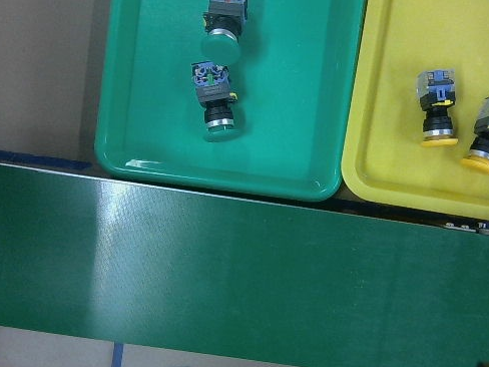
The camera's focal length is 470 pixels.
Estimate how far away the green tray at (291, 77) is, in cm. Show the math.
True size: about 24.9 cm
Edge pixels: (106, 55), (351, 85)
Apparent size = sqrt((351 - 106)^2 + (85 - 55)^2) = 247 px
Depth = focal length * true size / apparent size = 470 * 24.9 / 247 = 47.4 cm
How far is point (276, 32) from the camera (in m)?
0.495
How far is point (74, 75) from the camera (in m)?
0.495
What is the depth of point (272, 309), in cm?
44.1
